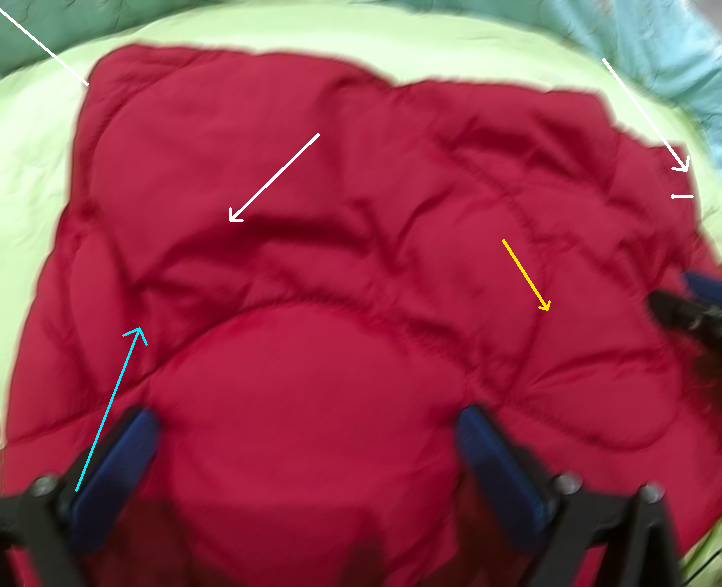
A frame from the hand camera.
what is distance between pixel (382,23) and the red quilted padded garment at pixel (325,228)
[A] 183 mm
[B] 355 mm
B

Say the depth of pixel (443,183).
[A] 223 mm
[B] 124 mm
B

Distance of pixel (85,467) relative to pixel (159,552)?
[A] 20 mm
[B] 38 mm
B

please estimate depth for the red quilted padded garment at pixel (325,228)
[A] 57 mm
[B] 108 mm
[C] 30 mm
B

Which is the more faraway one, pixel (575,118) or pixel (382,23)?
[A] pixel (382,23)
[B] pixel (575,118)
A

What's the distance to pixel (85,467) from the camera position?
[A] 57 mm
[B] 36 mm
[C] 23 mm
A

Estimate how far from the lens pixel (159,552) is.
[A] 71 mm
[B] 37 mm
A

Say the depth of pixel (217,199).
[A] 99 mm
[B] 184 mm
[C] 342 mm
A

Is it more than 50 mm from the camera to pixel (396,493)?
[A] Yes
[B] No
A

